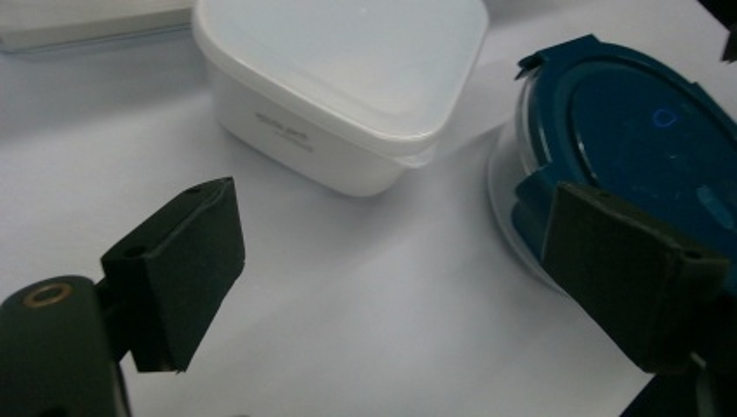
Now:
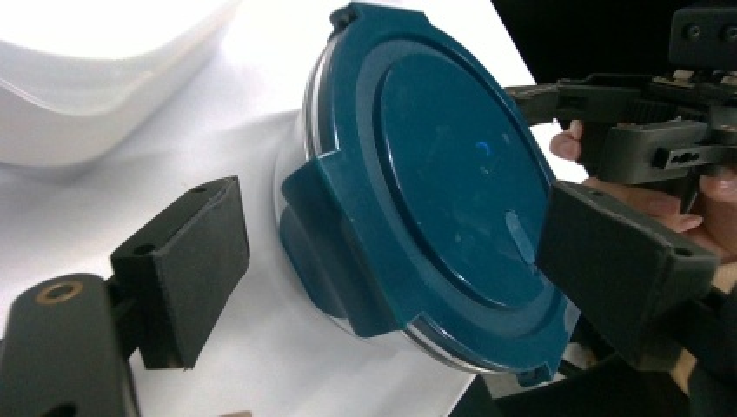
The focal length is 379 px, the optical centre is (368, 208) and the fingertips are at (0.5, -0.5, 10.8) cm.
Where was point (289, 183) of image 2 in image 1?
[521, 188]
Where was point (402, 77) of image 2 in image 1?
[586, 91]
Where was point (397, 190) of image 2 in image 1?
[592, 178]
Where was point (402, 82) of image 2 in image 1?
[587, 95]
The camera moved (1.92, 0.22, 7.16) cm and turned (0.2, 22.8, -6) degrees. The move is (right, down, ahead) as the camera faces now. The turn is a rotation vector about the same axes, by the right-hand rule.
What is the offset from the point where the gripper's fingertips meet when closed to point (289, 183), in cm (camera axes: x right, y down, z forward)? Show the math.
Match in image 1: (521, 188)
Lens distortion: small
Without the rotation = (521, 188) rotated by (-0.2, -22.8, 6) degrees = (364, 198)
Parallax in x = 364 - 289 = 75 px
Pixels from centre = 364 - 368 = -4 px
Depth = (focal length · move right - pixels from centre · move ahead) / parallax = (379 · 1.92 - (-4) · 7.16) / 75 = (727.68 - (-28.64)) / 75 = 756.32 / 75 = 10.1 cm
Right of the camera = (x - centre x) · depth / focal length = (289 - 368) · 10.1 / 379 = -2.1 cm
Down from the camera = (y - centre y) · depth / focal length = (183 - 208) · 10.1 / 379 = -0.7 cm
Offset = (right, down, depth) - fingertips = (-2.1, -0.7, 10.1) - (0.5, -0.5, 10.8) = (-2.6, -0.2, -0.7) cm
Between the fingers? maybe
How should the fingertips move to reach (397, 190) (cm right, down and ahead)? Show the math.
Match in image 1: (592, 178)
Lens distortion: small, but the point shifts too little to triangulate reliably
Estimated depth ≈ 11.3 cm
Right of the camera = (x - centre x) · depth / focal length = (397 - 368) · 11.3 / 379 = 0.9 cm
Down from the camera = (y - centre y) · depth / focal length = (190 - 208) · 11.3 / 379 = -0.5 cm
Offset = (right, down, depth) - fingertips = (0.9, -0.5, 11.3) - (0.5, -0.5, 10.8) = (0.4, 0.0, 0.5) cm
Between the fingers? maybe
